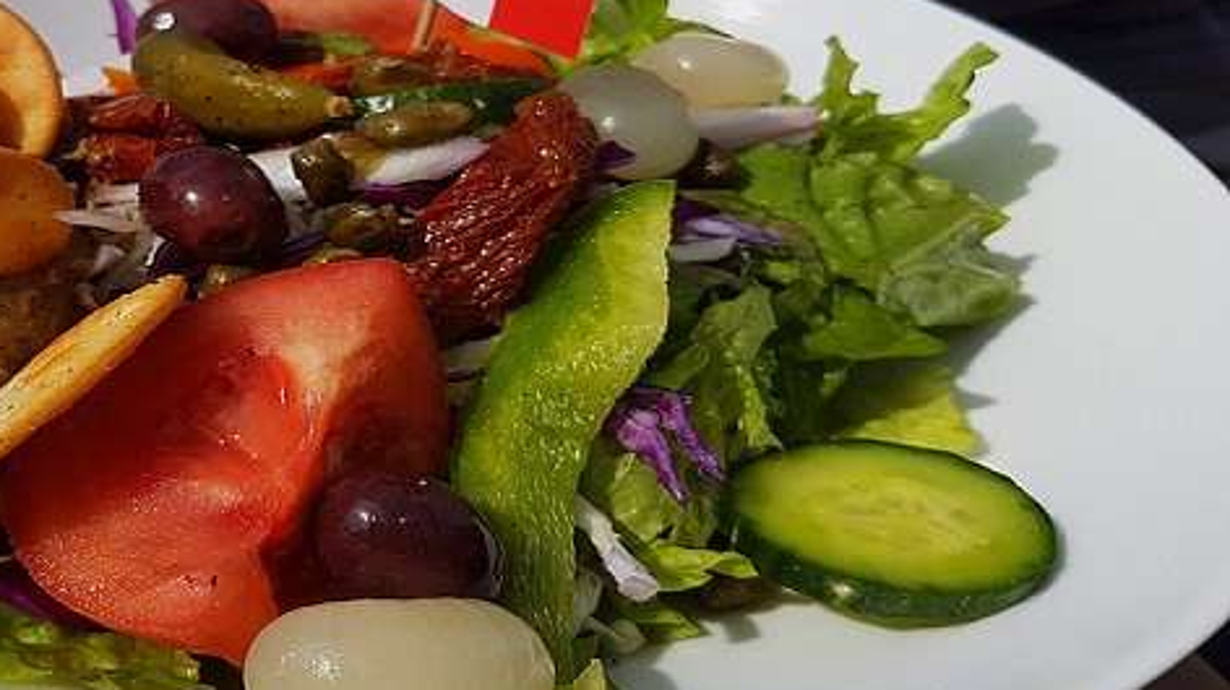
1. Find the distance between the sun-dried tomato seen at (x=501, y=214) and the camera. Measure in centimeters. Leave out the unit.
36.9
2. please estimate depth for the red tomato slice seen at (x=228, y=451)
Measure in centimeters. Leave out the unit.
33.5
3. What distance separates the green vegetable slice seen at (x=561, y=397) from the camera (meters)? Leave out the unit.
0.353
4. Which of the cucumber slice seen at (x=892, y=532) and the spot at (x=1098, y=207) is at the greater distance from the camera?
spot at (x=1098, y=207)
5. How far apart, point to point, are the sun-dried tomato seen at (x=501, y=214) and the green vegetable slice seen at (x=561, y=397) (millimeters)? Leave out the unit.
33
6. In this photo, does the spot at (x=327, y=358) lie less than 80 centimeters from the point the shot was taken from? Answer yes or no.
yes
